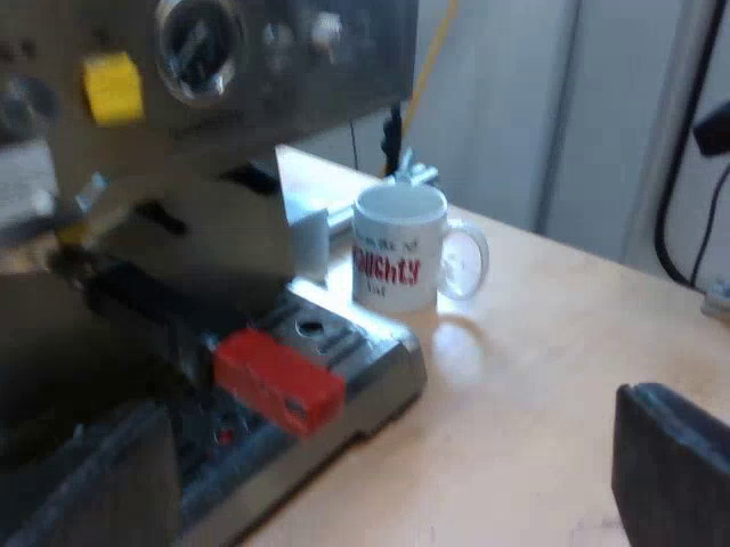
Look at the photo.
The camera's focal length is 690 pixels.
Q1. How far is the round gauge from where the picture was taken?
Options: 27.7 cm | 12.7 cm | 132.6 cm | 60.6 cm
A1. 27.7 cm

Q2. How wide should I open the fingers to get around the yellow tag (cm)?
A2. 2.1 cm

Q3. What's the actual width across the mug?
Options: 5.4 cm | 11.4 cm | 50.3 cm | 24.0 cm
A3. 11.4 cm

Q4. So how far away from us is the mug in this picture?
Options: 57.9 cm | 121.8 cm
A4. 57.9 cm

